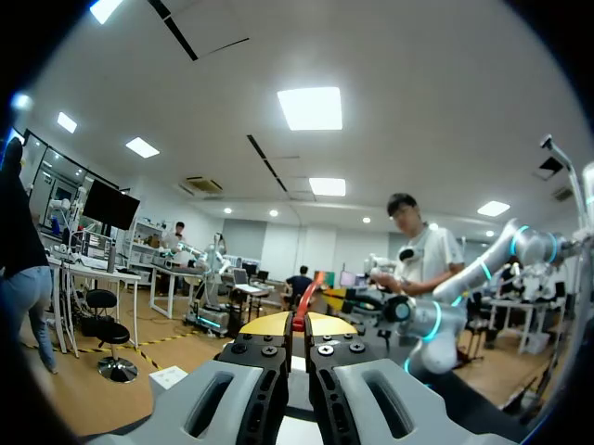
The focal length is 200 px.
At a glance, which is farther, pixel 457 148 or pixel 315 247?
pixel 315 247

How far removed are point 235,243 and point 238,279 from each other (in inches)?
113.89

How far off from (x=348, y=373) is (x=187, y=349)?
7.673ft

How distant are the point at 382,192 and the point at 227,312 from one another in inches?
129.26

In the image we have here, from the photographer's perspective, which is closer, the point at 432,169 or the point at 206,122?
the point at 206,122

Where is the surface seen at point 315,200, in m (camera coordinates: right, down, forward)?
(0.292, -0.607, 4.137)

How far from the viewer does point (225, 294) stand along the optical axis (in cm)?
468.3

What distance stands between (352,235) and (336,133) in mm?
3367

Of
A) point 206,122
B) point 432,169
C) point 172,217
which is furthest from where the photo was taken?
point 172,217

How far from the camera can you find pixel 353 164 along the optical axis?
105.80 inches

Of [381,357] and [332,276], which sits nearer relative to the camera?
[381,357]

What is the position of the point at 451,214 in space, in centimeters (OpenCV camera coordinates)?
(352.1, -34.6, 362.6)

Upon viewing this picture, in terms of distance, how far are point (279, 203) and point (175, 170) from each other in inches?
94.18

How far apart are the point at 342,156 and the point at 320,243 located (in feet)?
9.454

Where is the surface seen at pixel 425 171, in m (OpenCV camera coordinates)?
(1.860, -0.875, 2.431)

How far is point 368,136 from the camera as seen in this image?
6.736 ft

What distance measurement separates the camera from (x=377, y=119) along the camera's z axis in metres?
1.738

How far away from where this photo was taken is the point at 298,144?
240.3 cm

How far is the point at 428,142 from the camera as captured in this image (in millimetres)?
1848

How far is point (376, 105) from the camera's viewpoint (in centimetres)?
155.1

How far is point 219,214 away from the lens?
5443 mm

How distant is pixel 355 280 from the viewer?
15.219ft

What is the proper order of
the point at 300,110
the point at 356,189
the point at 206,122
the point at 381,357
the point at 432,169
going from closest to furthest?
the point at 381,357
the point at 300,110
the point at 206,122
the point at 432,169
the point at 356,189
